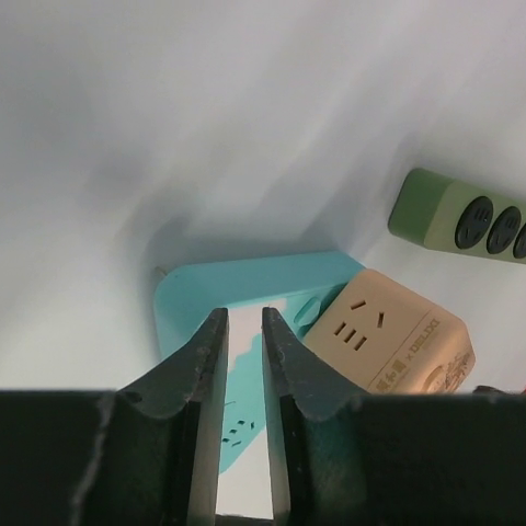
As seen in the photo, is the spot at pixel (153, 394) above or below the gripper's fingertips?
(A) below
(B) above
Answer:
(A) below
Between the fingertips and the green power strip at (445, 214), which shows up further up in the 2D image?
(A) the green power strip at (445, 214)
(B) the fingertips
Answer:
(A) the green power strip at (445, 214)
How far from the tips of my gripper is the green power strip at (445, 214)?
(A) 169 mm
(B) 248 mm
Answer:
(A) 169 mm
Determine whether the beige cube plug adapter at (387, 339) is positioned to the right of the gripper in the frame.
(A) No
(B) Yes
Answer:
(B) Yes
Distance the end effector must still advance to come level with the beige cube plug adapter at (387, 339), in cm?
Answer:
1.1 cm
